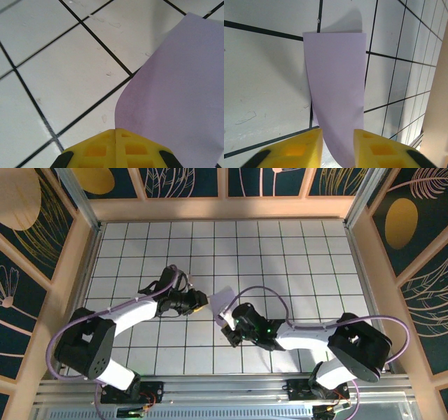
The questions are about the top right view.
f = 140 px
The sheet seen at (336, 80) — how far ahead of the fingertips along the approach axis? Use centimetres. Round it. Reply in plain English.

Looks like 9 centimetres.

